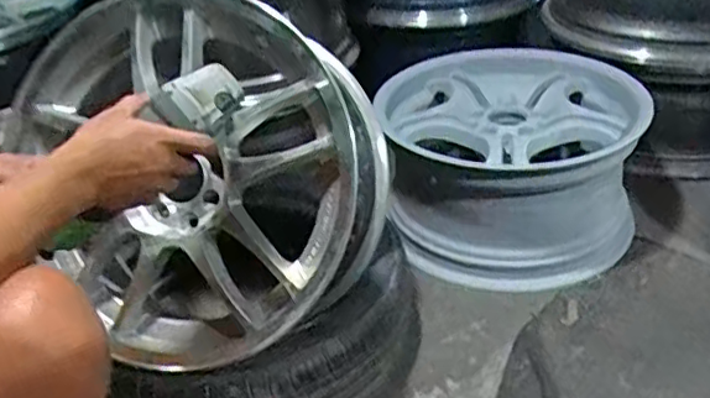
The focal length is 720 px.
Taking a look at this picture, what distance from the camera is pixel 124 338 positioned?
2.987 ft

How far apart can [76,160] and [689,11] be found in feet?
3.814

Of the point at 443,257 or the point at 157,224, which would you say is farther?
the point at 443,257

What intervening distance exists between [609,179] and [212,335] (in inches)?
27.15

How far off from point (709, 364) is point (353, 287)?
511mm

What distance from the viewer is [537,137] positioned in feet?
3.954

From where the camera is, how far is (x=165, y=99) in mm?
665

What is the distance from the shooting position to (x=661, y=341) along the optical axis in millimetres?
1046

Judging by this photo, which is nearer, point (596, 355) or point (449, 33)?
point (596, 355)

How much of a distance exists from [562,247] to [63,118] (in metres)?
0.794

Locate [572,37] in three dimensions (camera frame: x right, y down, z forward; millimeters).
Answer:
(464, -345, 1533)

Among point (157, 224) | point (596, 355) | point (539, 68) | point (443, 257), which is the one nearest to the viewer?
point (157, 224)

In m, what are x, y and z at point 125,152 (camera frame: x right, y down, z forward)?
(-0.206, -0.042, 0.645)

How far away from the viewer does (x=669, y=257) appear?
120.8 cm

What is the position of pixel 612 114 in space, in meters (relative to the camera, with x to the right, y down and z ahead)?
(0.486, -0.160, 1.352)

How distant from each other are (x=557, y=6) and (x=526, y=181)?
1.891 ft

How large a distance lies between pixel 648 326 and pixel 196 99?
2.487 feet

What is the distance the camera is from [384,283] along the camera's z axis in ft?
3.203

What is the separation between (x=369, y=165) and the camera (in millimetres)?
982

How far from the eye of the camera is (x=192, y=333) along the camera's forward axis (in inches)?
35.18

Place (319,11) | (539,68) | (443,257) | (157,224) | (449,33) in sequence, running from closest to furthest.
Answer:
1. (157,224)
2. (443,257)
3. (539,68)
4. (319,11)
5. (449,33)

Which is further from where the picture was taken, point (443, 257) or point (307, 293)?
point (443, 257)

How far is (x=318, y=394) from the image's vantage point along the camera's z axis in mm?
902
